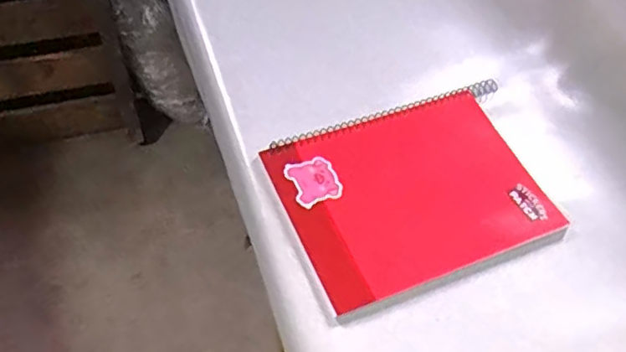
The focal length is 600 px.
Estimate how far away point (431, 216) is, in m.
0.464
